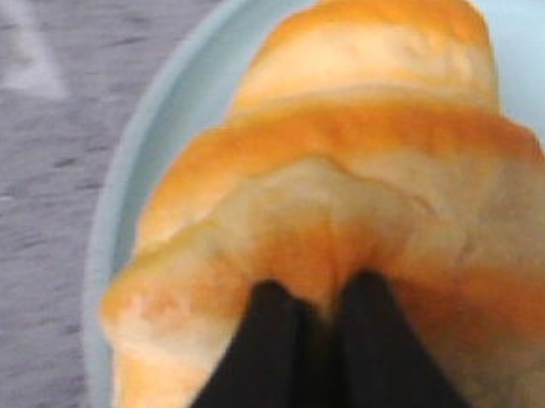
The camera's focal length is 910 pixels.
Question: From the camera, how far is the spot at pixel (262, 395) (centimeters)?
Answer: 8.8 cm.

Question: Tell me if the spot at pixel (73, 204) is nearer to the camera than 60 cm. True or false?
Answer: True.

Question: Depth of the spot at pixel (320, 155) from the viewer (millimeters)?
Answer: 120 mm.

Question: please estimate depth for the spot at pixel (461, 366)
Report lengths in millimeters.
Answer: 114 mm.

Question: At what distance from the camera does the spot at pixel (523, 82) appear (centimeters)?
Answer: 25.0 cm.

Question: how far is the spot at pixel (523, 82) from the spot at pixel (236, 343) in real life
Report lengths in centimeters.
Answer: 17.6 cm.

